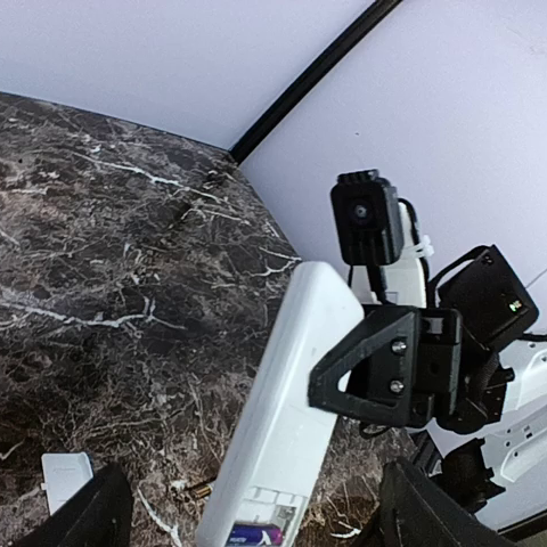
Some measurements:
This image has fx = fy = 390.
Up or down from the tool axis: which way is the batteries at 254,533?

It's down in the gripper's frame.

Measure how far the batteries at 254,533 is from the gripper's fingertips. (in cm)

Around 6.3cm to the batteries at 254,533.

